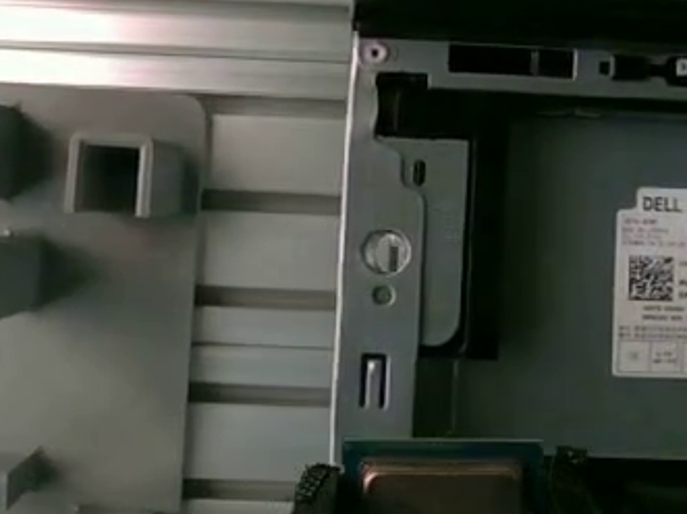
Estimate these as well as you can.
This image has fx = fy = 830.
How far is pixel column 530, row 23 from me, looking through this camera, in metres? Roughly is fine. 0.17 m
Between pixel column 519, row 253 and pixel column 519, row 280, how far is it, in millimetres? 6 mm
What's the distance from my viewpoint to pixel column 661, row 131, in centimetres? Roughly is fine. 18 cm
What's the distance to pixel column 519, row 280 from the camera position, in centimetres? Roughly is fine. 18 cm
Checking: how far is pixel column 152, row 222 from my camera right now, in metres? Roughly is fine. 0.34 m
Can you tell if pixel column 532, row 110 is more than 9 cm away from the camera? yes
